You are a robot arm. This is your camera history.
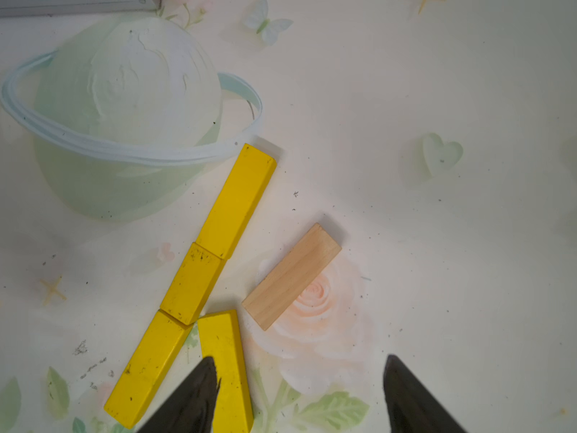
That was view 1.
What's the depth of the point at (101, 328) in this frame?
~0.233 meters

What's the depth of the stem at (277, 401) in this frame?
~0.207 meters

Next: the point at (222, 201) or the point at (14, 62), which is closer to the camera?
the point at (222, 201)

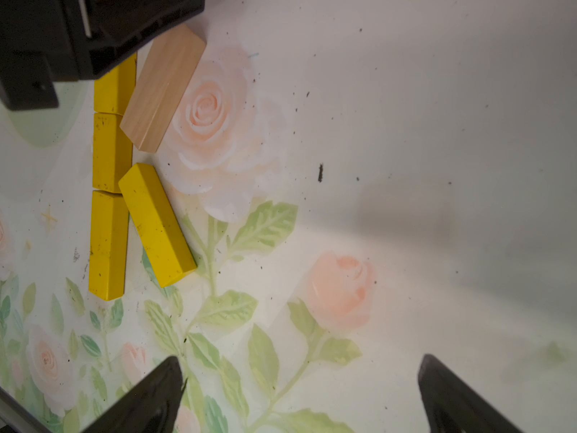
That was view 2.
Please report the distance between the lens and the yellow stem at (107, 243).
~0.224 meters

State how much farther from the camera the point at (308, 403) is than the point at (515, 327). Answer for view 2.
~0.052 meters

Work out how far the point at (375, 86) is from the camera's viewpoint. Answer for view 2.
~0.137 meters

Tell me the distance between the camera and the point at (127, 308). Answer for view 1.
~0.233 meters

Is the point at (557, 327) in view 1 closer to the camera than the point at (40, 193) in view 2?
yes

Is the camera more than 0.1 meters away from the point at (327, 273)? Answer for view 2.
yes

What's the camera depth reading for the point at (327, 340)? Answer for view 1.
~0.207 meters

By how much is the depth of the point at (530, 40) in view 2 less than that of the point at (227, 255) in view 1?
0.110 meters

